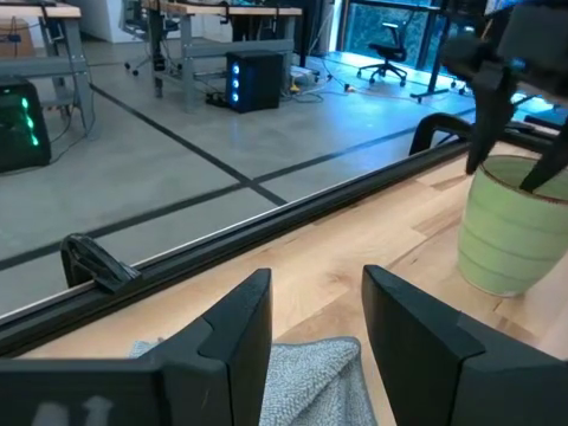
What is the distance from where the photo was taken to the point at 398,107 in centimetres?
420.5

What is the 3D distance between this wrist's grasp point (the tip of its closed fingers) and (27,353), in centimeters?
23.9

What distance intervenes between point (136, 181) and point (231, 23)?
6.655 feet

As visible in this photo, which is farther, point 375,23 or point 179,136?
point 375,23

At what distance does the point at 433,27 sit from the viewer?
14.883 feet

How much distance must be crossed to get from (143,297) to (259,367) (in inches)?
9.70

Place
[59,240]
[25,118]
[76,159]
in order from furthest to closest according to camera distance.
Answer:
[76,159] → [25,118] → [59,240]

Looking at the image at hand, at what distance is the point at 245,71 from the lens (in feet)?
11.16

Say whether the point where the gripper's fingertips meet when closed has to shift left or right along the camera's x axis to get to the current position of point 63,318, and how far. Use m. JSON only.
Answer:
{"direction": "left", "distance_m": 0.165}

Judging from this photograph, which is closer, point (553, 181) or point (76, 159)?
point (553, 181)

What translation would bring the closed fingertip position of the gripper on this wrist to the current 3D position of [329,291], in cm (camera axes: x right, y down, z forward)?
(3.0, 4.7, 21.8)

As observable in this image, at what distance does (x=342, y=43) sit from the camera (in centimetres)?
536.1

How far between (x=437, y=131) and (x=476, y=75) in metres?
0.40

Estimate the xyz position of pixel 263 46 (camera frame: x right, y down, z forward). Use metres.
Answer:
(-0.195, -1.551, 3.578)

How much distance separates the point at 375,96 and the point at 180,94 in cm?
221.3

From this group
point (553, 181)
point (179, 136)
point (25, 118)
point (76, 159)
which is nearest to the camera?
point (553, 181)

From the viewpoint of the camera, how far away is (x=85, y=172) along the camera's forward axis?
2.34 m

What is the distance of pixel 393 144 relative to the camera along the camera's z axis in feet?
10.39

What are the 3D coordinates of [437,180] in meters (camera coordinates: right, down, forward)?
(0.217, -0.046, 0.544)

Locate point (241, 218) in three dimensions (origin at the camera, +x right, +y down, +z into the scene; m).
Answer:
(-0.222, 0.028, 2.017)

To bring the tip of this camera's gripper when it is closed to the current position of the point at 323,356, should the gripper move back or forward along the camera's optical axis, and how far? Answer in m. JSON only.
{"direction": "forward", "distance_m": 0.132}

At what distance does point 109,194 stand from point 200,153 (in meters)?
0.77

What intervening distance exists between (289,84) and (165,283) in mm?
4046

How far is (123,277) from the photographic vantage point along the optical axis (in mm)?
289

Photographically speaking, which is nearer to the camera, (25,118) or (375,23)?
(25,118)

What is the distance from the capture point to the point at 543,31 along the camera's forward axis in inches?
9.73

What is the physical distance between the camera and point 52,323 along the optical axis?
0.858 ft
